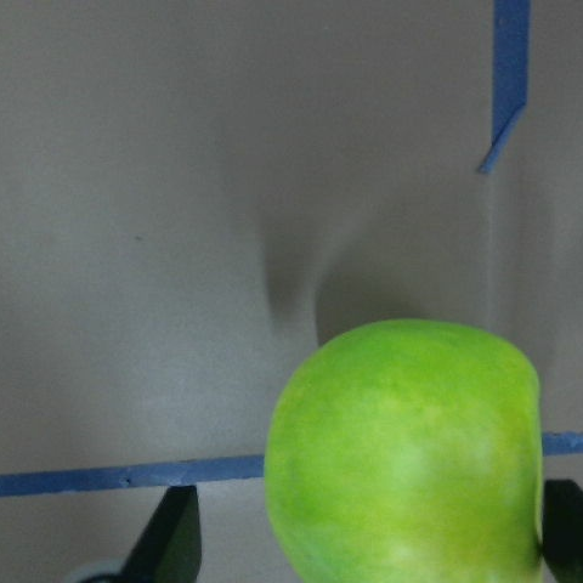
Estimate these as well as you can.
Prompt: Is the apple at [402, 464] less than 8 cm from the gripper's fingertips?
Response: Yes

